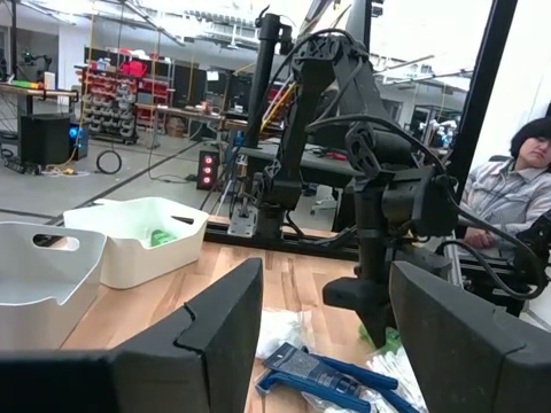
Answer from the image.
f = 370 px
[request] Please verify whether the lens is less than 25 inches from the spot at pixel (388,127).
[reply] yes
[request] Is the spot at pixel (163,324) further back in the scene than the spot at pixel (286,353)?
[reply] no
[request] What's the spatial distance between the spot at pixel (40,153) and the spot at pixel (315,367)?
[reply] 137.4 inches
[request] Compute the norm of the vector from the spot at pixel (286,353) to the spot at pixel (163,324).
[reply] 15.6 inches
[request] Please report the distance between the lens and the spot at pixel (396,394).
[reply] 15.5 inches
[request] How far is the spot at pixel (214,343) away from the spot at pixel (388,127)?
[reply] 15.5 inches
